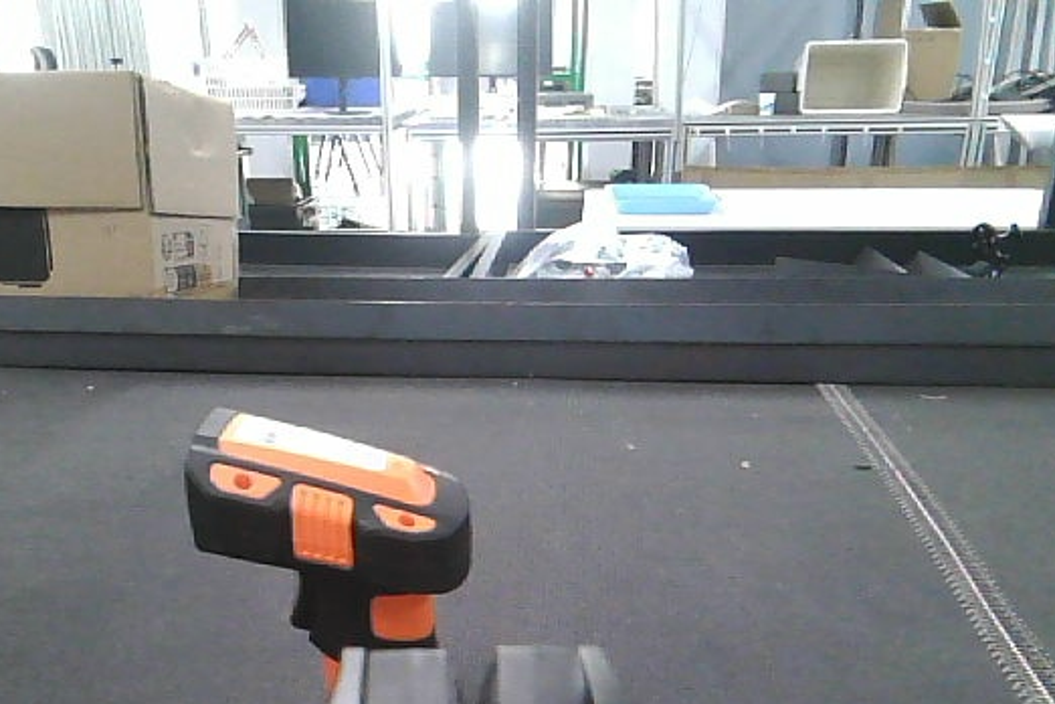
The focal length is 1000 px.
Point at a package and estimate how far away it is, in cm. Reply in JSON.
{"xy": [67, 183], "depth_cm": 103.4}
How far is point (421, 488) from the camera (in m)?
0.365
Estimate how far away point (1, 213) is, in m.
1.053
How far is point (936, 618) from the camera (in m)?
0.585
